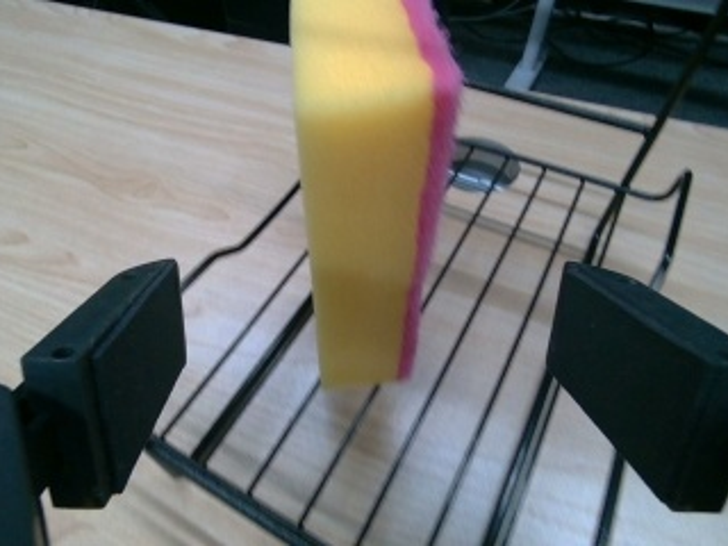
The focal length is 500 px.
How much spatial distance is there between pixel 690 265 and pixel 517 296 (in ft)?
0.28

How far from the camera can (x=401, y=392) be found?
204 mm

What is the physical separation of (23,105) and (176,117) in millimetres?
120

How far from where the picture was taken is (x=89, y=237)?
0.844 feet

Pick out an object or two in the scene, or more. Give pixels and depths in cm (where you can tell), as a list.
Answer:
- yellow sponge [369, 180]: 9.6 cm
- wire rack [481, 453]

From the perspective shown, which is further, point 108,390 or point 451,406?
point 451,406

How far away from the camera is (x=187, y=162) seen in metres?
0.30

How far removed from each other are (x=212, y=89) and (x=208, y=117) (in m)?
0.03

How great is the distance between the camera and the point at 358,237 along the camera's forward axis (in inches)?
4.24

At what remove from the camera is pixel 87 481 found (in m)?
0.07

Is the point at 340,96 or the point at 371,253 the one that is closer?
the point at 340,96

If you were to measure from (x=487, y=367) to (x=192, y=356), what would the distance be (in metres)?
0.13

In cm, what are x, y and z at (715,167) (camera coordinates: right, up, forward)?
(19.6, 5.9, 29.1)

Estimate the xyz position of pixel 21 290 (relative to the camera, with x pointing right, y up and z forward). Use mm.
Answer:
(-172, -9, 234)

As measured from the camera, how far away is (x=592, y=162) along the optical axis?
29.3cm

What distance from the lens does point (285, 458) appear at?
186 mm

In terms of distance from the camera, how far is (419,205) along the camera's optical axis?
10.2cm

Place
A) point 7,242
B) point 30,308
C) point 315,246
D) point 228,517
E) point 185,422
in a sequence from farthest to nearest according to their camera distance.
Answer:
point 7,242
point 30,308
point 185,422
point 228,517
point 315,246
